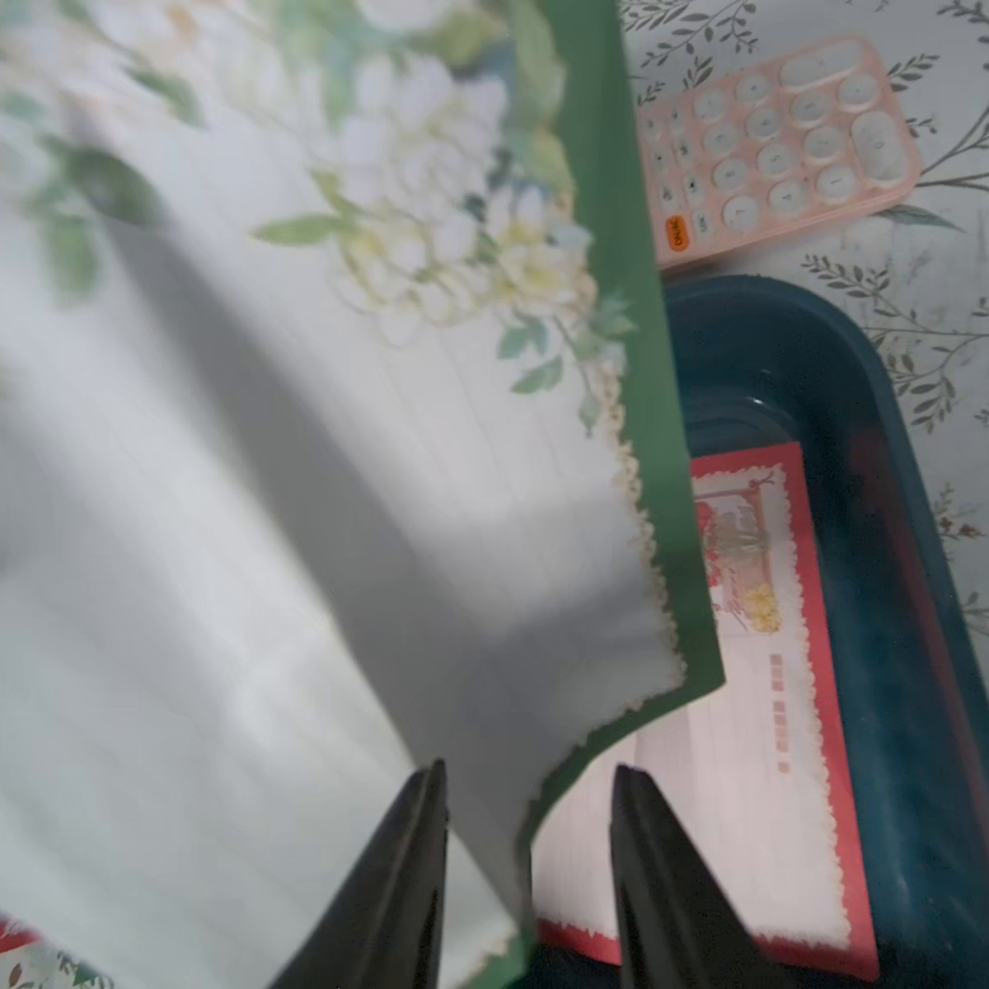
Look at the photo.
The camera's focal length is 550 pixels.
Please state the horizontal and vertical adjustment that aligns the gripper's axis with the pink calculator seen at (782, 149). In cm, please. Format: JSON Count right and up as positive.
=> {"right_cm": 10.8, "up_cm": 10.3}
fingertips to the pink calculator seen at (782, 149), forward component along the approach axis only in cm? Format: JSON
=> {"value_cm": 22.2}
